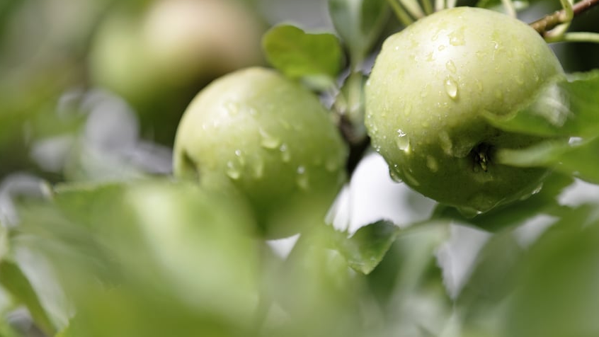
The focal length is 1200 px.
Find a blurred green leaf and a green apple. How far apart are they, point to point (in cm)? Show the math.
Blurred green leaf: at (514, 209), depth ≈ 43.1 cm
Green apple: at (454, 105), depth ≈ 35.6 cm
Difference across the image ≈ 4.7 cm
Depth difference = 43.1 − 35.6 = 7.5 cm
Distance = √(difference across the image² + depth difference²) = √(4.7² + 7.5²) = 8.9 cm
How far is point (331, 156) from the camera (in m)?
0.430
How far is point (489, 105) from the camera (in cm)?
35.4
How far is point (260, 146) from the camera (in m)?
0.419
